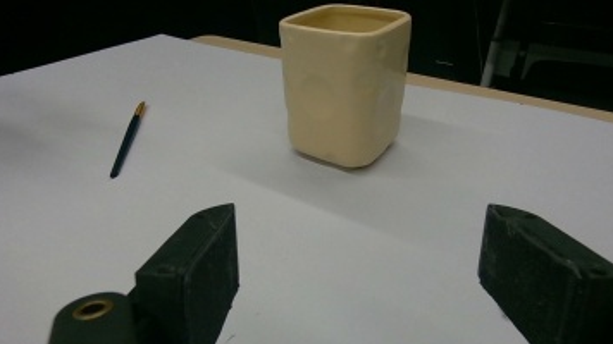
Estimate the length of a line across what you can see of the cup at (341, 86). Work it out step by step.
Actual size: about 9.5 cm
Edge pixels: (284, 86), (403, 86)
Size in the image = 403 - 284 = 119 px
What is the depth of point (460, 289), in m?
0.219
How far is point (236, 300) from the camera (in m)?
0.215
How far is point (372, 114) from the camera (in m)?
0.283
